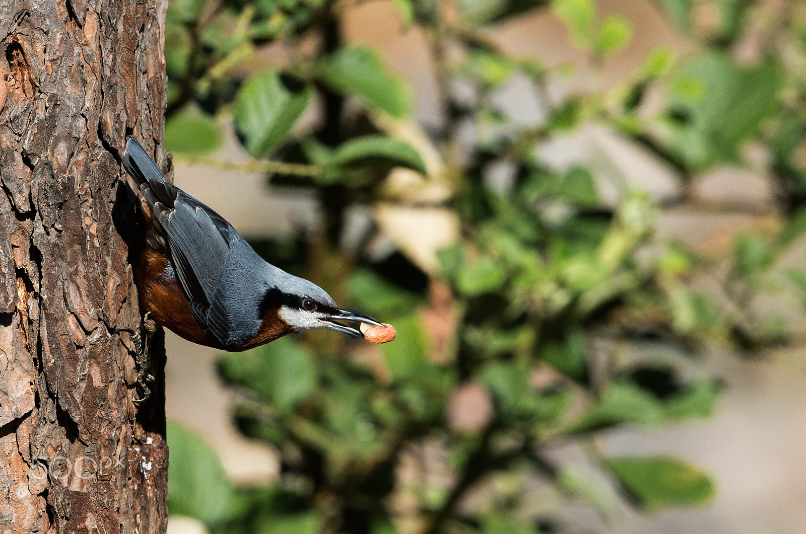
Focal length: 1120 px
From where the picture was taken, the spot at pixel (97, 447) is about 39 cm away.
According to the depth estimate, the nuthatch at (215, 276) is 46 cm from the camera.
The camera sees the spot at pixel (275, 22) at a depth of 47 cm.
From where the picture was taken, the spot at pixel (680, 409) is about 62 cm away.
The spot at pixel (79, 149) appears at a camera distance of 39 cm.
